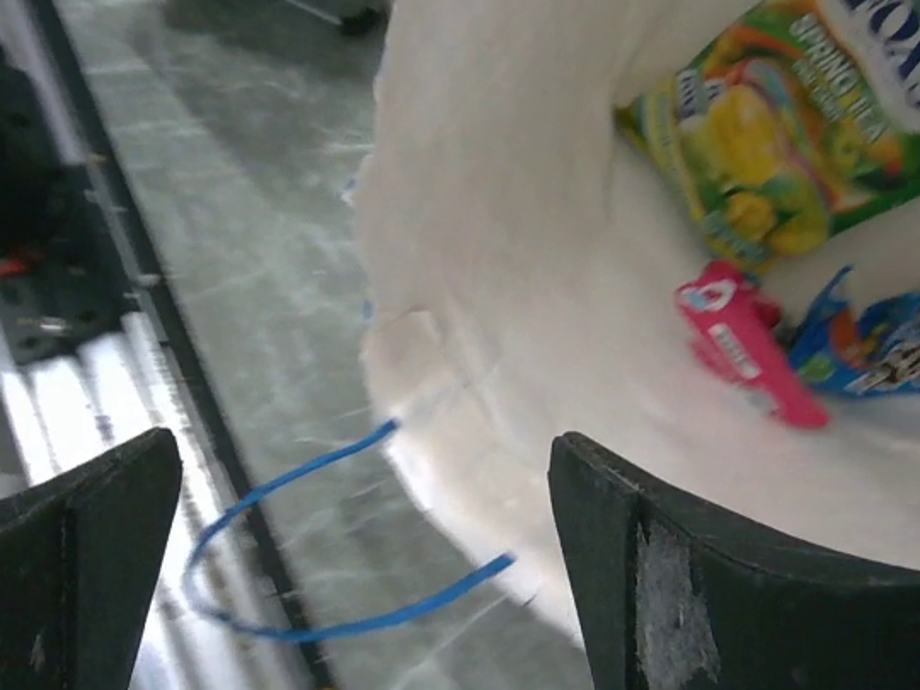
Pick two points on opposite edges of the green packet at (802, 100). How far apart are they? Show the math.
True span ≈ 12.7 cm
Edge pixels: (739, 18), (886, 210)
Span in pixels = √((886 - 739)² + (210 - 18)²) = 242 px
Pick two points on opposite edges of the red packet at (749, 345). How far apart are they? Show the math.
True span ≈ 9.8 cm
Edge pixels: (687, 283), (827, 423)
Span in pixels = √((827 - 687)² + (423 - 283)²) = 198 px
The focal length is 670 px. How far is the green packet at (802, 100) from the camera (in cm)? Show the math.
Distance = focal length × true span / span in pixels = 670 × 12.7 / 242 = 35.2 cm
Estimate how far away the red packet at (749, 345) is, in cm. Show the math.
Distance = focal length × true span / span in pixels = 670 × 9.8 / 198 = 33.2 cm
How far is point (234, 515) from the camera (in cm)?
35.8
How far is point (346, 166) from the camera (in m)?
0.409
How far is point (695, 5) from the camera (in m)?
0.418
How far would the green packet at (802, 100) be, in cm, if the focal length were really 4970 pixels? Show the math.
Distance = focal length × true span / span in pixels = 4970 × 12.7 / 242 = 260.8 cm
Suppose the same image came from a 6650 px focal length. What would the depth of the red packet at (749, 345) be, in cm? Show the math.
Distance = focal length × true span / span in pixels = 6650 × 9.8 / 198 = 329.1 cm
